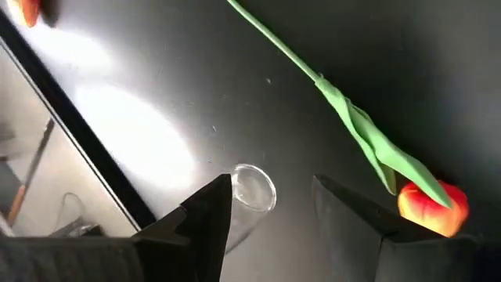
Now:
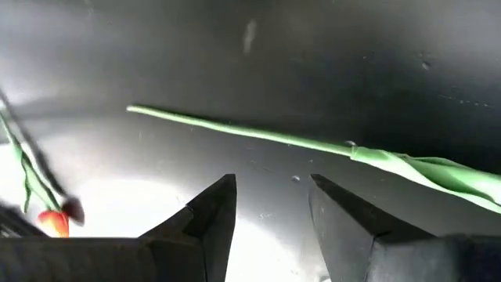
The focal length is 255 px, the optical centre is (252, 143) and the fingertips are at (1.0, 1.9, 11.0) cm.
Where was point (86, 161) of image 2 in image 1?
out of view
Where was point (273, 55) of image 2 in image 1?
out of view
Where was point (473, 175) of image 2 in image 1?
[375, 132]
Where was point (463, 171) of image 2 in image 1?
[371, 126]
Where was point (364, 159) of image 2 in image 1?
[322, 88]
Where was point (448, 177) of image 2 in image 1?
[362, 126]
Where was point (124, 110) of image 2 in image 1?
out of view
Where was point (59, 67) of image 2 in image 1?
out of view
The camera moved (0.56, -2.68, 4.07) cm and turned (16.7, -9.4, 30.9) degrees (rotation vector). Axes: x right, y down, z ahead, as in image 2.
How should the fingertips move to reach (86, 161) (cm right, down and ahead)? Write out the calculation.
Match in image 1: out of view, so can't triangulate
Depth ≈ 27.6 cm
Right of the camera ≈ -18.2 cm
Down from the camera ≈ 2.0 cm
Offset = (right, down, depth) − fingertips = (-18.2, 2.0, 27.6) − (1.0, 1.9, 11.0) = (-19.2, 0.1, 16.6) cm
Between the fingers? no
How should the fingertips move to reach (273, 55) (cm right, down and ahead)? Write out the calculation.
Match in image 1: out of view, so can't triangulate
Depth ≈ 15.0 cm
Right of the camera = (x − centre x) × depth / focal length = (273 − 252) × 15.0 / 255 = 1.2 cm
Down from the camera = (y − centre y) × depth / focal length = (55 − 143) × 15.0 / 255 = -5.2 cm
Offset = (right, down, depth) − fingertips = (1.2, -5.2, 15.0) − (1.0, 1.9, 11.0) = (0.2, -7.1, 4.0) cm
Between the fingers? no
